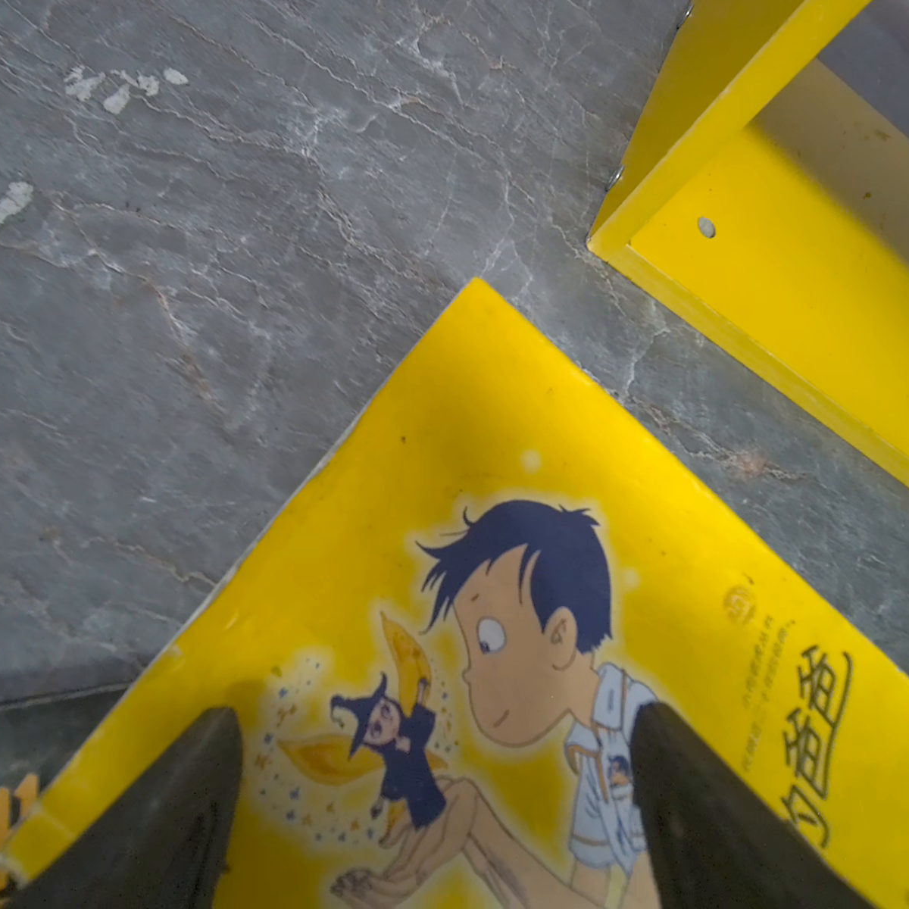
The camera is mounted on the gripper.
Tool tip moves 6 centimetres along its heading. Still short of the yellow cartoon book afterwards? No.
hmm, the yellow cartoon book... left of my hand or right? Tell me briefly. To grasp the yellow cartoon book, the jaws have to slide right.
